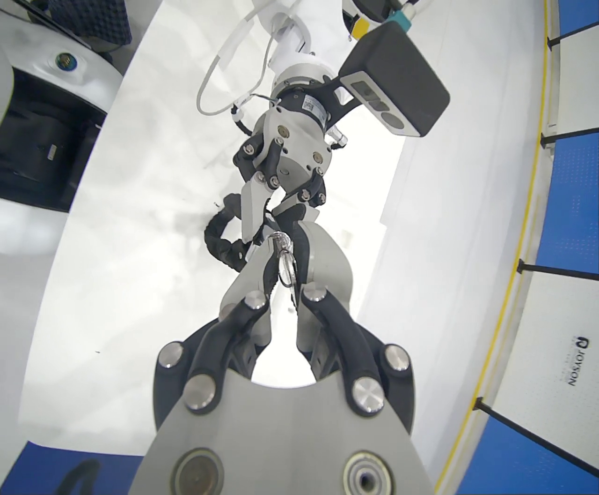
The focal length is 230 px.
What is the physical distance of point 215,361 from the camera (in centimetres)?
6.2

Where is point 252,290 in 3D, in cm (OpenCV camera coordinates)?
(-1.7, 2.1, 9.3)

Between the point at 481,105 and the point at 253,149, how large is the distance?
2354mm

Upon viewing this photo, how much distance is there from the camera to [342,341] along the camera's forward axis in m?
0.067

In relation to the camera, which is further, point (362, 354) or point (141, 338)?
point (141, 338)

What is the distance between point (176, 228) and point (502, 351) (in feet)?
10.251

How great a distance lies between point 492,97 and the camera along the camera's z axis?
5.578 ft

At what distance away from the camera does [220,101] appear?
1.312 feet

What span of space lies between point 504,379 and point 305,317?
3.208 meters

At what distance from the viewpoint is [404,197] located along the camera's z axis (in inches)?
56.17

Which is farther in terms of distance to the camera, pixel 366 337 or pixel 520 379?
pixel 520 379

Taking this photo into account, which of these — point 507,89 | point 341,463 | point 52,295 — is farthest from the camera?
point 507,89

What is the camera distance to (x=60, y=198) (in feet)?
1.969

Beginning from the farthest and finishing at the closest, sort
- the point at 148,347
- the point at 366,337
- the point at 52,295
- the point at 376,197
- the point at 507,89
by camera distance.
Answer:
the point at 507,89 > the point at 376,197 > the point at 148,347 > the point at 52,295 > the point at 366,337

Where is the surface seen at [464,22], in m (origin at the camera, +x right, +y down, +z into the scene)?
(1.313, -1.635, 1.491)

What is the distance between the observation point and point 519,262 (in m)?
2.121

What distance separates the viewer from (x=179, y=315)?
1.360ft

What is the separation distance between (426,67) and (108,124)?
439mm

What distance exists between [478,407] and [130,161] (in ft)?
11.158

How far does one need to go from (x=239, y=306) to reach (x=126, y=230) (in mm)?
388

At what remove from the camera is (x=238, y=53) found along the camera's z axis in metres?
0.400

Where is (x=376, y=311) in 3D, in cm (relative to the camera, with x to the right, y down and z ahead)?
(54.1, 47.4, 143.2)

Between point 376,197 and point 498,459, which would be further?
point 498,459
